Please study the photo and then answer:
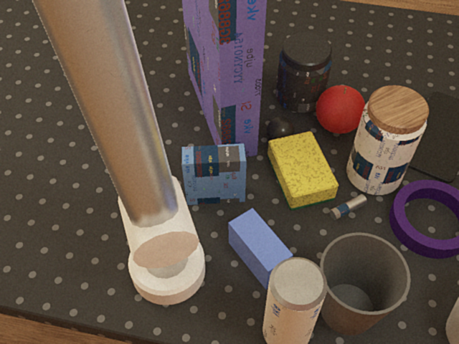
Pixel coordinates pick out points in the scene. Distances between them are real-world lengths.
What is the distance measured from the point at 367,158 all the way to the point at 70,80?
407 millimetres

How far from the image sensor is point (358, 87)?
810mm

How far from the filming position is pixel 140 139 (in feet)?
1.28

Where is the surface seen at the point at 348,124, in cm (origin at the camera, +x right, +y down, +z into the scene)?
(16.5, -6.6, 71.3)

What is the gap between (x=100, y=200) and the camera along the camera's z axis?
686mm

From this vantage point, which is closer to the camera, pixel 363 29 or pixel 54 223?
pixel 54 223

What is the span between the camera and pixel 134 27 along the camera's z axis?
0.90 m

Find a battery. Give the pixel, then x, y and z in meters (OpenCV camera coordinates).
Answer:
(348, 206), at (0.152, 0.045, 0.661)

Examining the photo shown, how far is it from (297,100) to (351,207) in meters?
0.18

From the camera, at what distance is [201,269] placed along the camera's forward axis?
23.25 inches

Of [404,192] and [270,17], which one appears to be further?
[270,17]

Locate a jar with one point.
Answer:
[303,72]

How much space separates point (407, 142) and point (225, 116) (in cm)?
21.9

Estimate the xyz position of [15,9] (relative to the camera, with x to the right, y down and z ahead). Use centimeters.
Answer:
(-38.6, -29.3, 93.1)

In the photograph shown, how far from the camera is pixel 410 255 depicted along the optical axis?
0.64 m

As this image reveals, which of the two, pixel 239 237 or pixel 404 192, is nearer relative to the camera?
pixel 239 237

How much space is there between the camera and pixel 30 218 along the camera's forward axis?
2.197ft

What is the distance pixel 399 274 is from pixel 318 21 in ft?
1.73

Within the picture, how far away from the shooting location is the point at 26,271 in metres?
0.62
